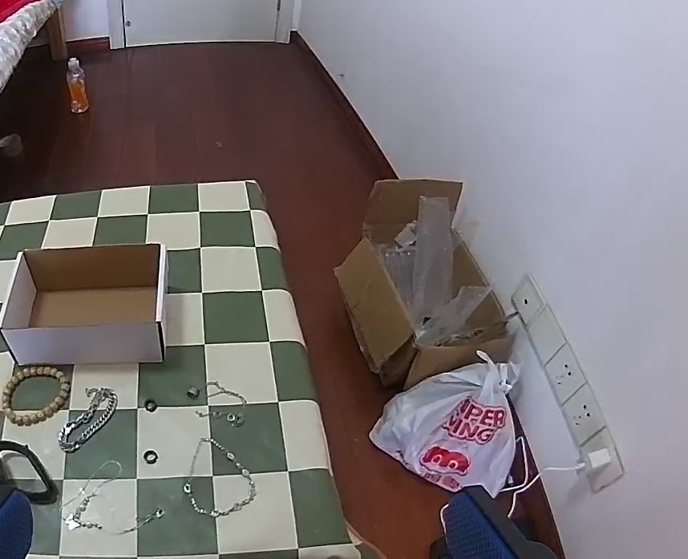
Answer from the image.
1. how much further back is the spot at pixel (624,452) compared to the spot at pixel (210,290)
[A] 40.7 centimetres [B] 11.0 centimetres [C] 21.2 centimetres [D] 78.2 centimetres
[B] 11.0 centimetres
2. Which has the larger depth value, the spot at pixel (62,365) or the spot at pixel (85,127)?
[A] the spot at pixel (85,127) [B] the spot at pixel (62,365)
[A] the spot at pixel (85,127)
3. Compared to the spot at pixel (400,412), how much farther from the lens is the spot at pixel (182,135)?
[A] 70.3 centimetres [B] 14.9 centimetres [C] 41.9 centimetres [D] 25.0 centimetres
[A] 70.3 centimetres
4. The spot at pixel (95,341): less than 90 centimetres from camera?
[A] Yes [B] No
[A] Yes
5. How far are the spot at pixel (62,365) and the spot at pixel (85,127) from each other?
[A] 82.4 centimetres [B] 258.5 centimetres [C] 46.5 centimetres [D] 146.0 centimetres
[D] 146.0 centimetres
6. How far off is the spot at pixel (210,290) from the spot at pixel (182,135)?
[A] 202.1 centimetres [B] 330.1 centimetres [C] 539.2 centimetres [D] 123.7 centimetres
[D] 123.7 centimetres
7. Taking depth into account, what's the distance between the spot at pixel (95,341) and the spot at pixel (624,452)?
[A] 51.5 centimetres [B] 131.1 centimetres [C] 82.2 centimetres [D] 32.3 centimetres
[C] 82.2 centimetres
